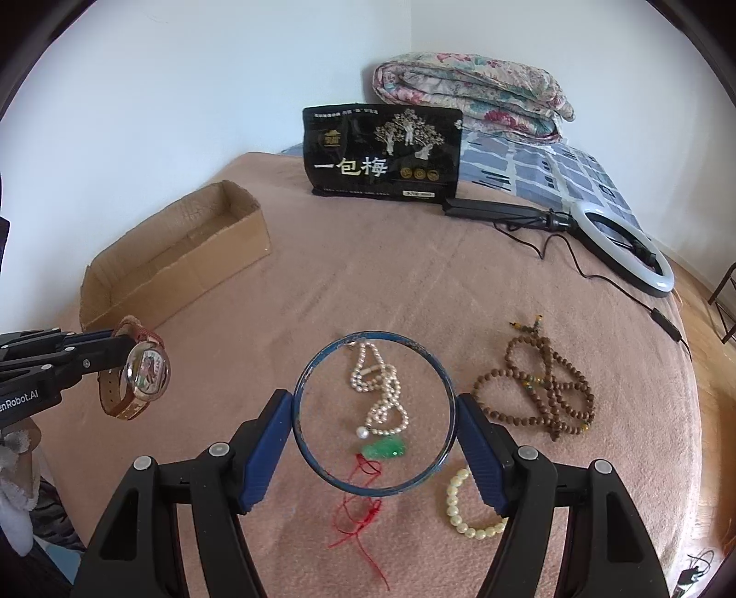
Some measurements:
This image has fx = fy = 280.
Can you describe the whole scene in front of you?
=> I'm looking at a bed or similar surface covered with a pinkish-brown blanket, with an open cardboard box on the left, a black printed bag and a folded floral quilt at the back, and a ring light on the right. My gripper is holding a bluish ring-shaped bangle, and through and around it I can see a string of white beads, a green pendant on a red cord, a pale beaded bracelet and a long string of brown beads. On the left, another gripper is holding a watch with a brown strap.
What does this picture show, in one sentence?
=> It shows my gripper holding a bluish bangle above a blanket with beaded jewelry and a green pendant on it, while another gripper on the left holds a watch.
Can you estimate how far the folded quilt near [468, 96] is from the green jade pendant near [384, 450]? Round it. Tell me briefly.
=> roughly 110 centimeters
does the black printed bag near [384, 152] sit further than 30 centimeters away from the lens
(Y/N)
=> Y
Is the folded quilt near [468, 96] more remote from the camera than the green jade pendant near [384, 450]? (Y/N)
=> Y
